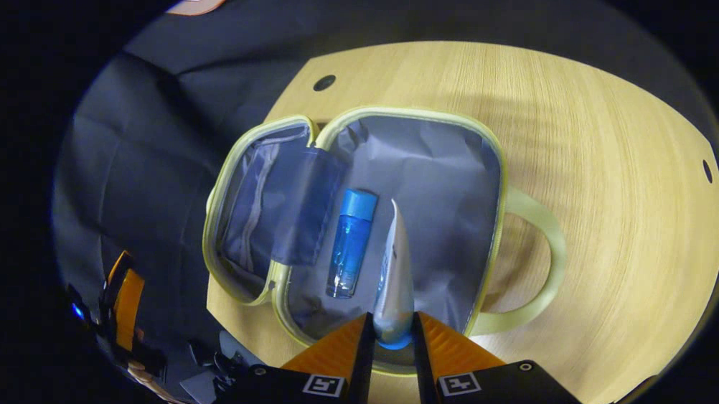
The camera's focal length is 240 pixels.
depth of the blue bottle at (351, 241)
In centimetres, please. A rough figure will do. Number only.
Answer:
27
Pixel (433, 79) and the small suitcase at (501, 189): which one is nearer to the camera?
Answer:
small suitcase at (501, 189)
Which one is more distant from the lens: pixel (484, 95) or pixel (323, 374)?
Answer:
pixel (484, 95)
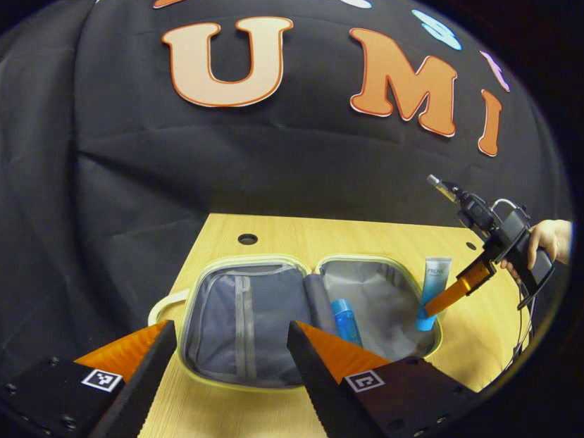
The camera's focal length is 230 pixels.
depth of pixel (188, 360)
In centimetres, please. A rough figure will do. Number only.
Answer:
22
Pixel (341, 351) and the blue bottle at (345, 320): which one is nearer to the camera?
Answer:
pixel (341, 351)
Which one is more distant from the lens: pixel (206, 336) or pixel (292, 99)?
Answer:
pixel (292, 99)
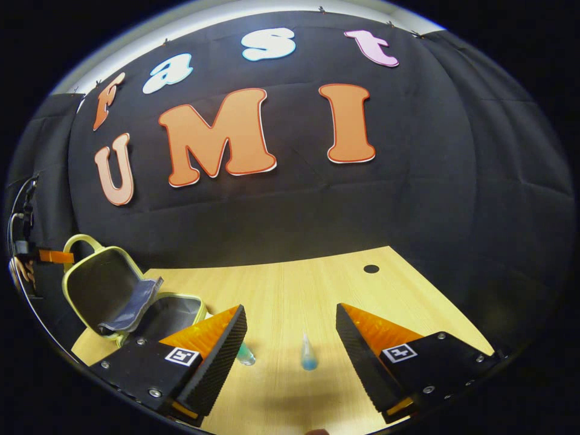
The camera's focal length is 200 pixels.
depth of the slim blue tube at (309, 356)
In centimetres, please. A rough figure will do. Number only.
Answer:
29
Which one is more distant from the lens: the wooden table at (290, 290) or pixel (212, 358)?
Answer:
wooden table at (290, 290)
